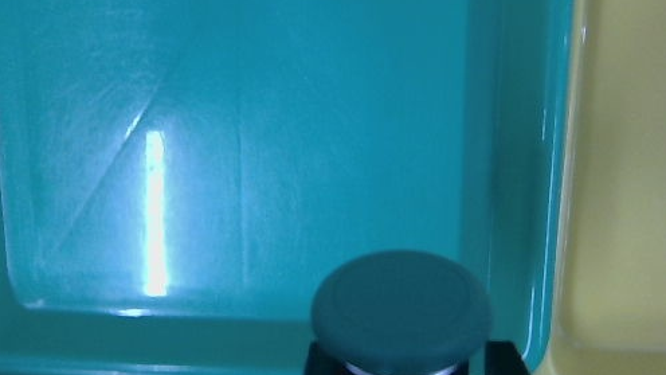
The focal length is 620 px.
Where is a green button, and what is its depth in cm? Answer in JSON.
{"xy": [399, 315], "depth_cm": 13.2}
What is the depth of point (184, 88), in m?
0.256
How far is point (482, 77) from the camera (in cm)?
25.1
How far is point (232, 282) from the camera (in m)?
0.270
